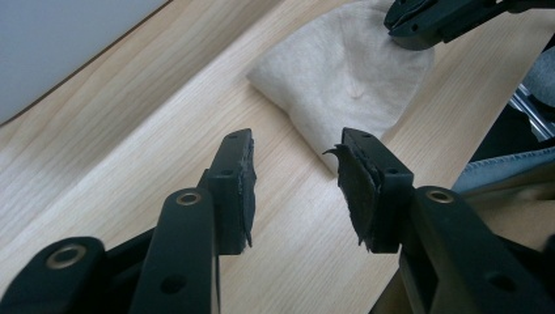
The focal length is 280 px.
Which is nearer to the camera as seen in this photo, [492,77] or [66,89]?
[66,89]

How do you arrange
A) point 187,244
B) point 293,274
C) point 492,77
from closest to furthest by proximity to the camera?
point 187,244
point 293,274
point 492,77

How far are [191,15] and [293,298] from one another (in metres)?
0.183

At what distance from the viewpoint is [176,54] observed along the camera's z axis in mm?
171

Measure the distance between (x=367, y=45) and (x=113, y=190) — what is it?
167 millimetres

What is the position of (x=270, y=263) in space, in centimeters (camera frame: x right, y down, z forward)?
(-0.3, 6.2, 16.3)

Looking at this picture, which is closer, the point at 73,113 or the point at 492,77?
the point at 73,113

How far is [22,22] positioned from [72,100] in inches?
2.10

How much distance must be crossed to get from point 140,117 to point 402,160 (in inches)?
6.63

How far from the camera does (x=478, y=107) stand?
216 mm

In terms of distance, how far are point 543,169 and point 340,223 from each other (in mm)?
230

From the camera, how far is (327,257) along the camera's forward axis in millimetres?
170

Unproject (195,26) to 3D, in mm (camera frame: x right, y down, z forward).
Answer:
(-51, -82, 177)

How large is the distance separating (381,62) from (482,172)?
0.197 meters

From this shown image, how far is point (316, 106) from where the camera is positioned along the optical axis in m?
0.160

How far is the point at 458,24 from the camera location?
0.118 metres

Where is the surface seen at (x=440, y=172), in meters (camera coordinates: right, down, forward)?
(0.115, 0.011, 0.198)

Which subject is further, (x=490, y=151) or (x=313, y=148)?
(x=490, y=151)

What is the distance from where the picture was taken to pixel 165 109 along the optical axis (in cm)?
16.4

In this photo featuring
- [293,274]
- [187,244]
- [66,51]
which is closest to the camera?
[187,244]

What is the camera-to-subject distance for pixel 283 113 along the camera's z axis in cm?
18.0

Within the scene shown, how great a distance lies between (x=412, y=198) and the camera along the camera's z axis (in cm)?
7.2

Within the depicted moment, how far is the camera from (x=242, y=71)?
7.04 inches
